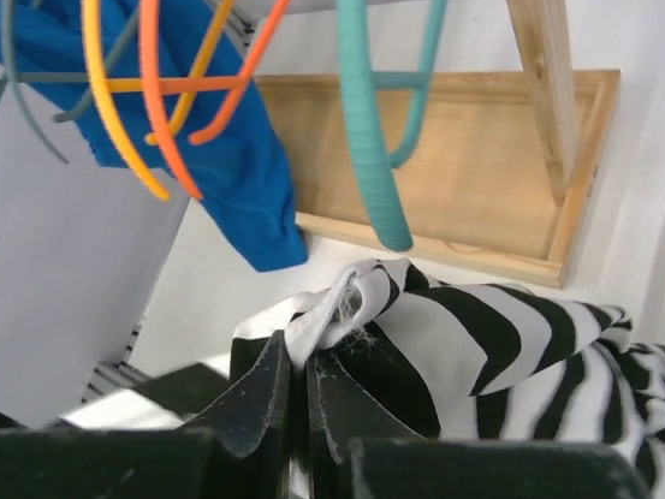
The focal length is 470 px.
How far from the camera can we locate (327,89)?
745 millimetres

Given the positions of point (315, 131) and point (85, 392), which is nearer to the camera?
point (315, 131)

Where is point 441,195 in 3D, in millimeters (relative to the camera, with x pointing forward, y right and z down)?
(622, 142, -70)

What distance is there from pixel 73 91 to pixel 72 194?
14.41 inches

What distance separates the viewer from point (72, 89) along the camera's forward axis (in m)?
0.452

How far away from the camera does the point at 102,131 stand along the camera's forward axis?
45.1cm

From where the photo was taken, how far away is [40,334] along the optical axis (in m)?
0.767

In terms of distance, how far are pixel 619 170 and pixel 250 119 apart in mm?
444

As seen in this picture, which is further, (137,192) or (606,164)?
(137,192)

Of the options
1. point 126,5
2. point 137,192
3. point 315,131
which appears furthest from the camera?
point 137,192

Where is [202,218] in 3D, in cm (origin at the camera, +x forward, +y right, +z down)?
(84.1, -23.4, -5.6)

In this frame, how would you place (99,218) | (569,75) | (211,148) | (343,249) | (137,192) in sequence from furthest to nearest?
1. (137,192)
2. (99,218)
3. (343,249)
4. (211,148)
5. (569,75)

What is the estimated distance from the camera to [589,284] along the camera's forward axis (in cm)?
51.2

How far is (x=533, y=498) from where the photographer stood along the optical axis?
30 mm

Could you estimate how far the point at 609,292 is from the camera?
501 mm

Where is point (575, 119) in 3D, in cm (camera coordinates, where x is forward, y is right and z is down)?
(44.0, 22.1, -11.8)

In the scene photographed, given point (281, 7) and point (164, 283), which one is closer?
point (281, 7)

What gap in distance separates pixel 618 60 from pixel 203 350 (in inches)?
27.08

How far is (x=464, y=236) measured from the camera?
591 millimetres

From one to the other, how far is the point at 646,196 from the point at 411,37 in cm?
40.6

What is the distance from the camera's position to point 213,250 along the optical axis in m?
0.802

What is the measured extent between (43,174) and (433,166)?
23.35 inches

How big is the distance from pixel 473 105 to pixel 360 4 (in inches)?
20.97
